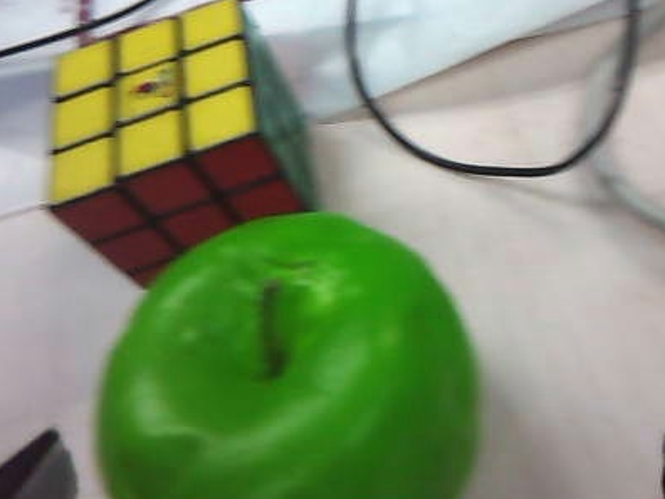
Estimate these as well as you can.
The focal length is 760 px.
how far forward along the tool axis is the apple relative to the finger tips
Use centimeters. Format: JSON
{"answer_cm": 3.2}
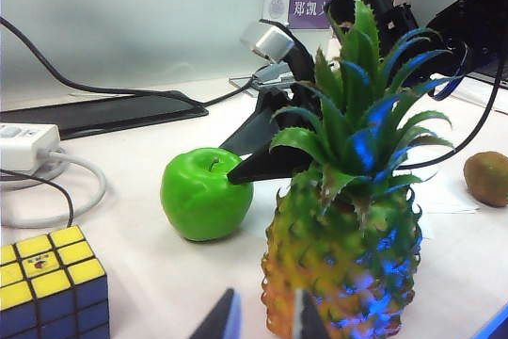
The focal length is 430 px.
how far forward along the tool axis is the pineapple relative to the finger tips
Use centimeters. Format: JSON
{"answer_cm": 11.5}
